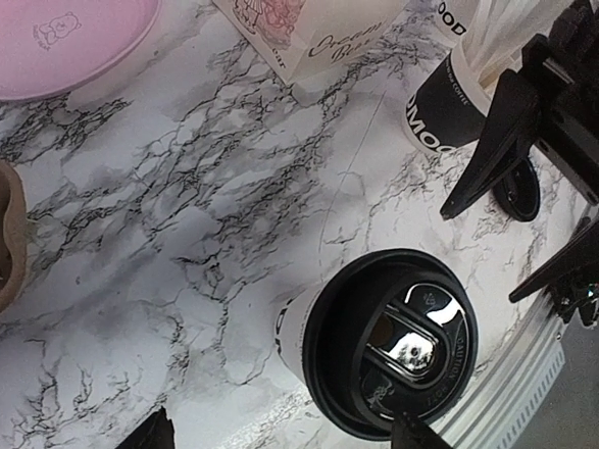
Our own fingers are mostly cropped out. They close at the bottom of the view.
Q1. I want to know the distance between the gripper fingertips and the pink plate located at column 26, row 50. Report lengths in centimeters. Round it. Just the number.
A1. 35

